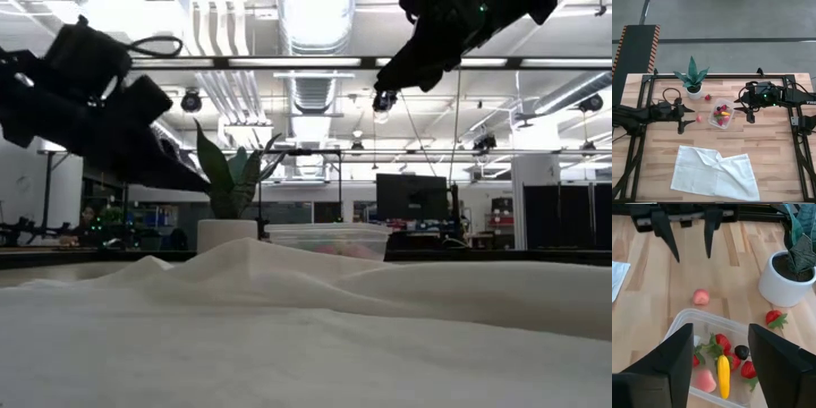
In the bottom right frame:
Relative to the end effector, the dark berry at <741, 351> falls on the right.
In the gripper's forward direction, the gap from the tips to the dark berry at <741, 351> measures 0.18 metres.
